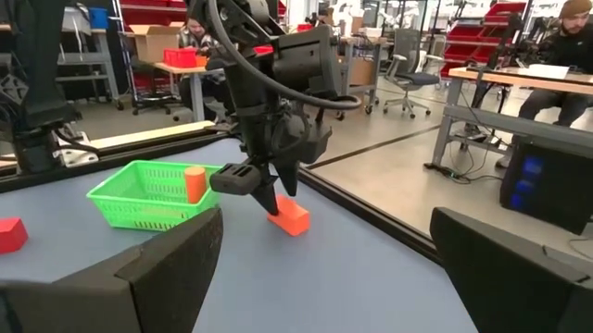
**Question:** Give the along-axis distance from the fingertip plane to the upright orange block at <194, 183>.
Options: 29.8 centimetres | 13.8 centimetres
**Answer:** 29.8 centimetres

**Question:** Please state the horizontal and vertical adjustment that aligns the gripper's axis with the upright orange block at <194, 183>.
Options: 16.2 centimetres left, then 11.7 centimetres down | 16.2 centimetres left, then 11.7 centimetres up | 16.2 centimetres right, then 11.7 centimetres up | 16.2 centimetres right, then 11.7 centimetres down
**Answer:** 16.2 centimetres left, then 11.7 centimetres down

